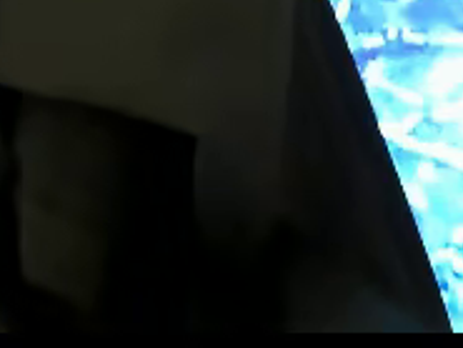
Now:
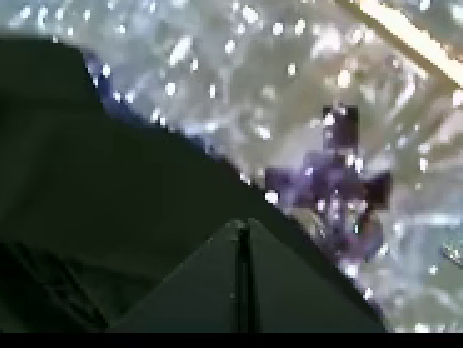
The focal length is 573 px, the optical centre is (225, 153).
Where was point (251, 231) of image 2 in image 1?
on the gripper
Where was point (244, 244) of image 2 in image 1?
on the gripper
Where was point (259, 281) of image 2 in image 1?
on the gripper
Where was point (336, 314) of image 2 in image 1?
on the gripper
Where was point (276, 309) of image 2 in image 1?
on the gripper
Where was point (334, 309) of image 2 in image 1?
on the gripper
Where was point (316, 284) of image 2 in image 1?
on the gripper
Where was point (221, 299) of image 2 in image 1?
on the gripper
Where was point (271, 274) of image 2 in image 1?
on the gripper
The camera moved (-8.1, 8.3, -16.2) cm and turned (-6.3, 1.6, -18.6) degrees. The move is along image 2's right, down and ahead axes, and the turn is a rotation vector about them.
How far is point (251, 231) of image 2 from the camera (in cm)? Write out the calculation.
Same point in image 1: it moves with the camera, so can't triangulate
Estimated depth ≈ 15.6 cm
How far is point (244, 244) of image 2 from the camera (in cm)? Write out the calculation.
Same point in image 1: it moves with the camera, so can't triangulate
Estimated depth ≈ 14.7 cm
